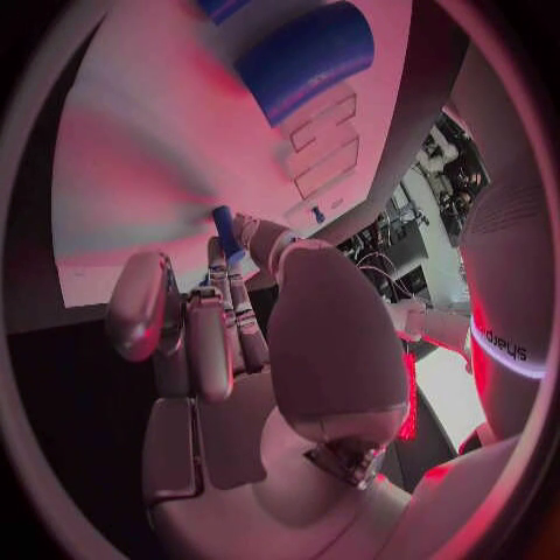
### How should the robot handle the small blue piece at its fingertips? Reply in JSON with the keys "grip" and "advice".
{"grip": "gentle pinch between the fingertips", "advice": "Keep the piece steady and move slowly so it does not slip."}

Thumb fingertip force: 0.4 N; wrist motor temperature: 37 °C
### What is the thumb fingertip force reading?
It is 0.4 N.

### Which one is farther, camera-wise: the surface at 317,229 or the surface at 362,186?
the surface at 317,229

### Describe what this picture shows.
A robotic hand with grey fingers holds a small blue piece near a pale surface lit with pink light, with other blue objects further along the surface.

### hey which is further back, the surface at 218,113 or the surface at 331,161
the surface at 331,161

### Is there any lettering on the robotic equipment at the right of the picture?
Yes, there is dark lettering on the rounded part at the right.

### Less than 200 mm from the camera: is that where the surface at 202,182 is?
yes

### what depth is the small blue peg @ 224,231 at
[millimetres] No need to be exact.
121 mm

